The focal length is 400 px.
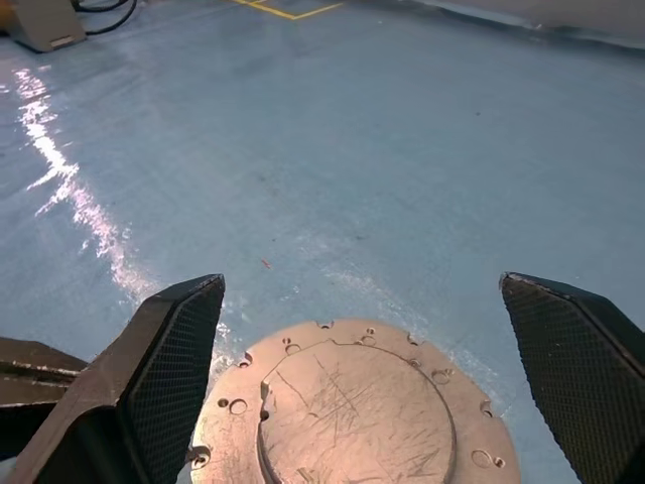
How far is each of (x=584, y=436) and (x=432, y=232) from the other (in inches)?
7.09

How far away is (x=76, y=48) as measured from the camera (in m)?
0.599

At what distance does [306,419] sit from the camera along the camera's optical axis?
10.5 cm

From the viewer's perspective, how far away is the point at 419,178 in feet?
0.945

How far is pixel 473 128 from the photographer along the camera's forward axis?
1.091 ft

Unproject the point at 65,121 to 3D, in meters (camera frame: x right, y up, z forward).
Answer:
(-0.268, 0.128, 0.419)

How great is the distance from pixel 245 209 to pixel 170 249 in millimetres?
58

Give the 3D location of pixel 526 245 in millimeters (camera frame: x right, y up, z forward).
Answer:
(122, -2, 230)

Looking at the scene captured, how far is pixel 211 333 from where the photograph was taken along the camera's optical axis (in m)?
0.093

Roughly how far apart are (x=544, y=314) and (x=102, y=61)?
0.637 meters

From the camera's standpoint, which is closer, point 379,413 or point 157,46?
point 379,413

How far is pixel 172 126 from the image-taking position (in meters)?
0.387

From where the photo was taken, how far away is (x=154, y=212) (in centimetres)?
29.0

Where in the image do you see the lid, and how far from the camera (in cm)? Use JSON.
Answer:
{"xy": [354, 413], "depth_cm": 10.5}

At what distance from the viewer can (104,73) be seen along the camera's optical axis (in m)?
0.510

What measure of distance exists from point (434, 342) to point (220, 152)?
0.794ft

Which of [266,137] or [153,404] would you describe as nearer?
[153,404]

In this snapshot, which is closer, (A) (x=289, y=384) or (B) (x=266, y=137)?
(A) (x=289, y=384)
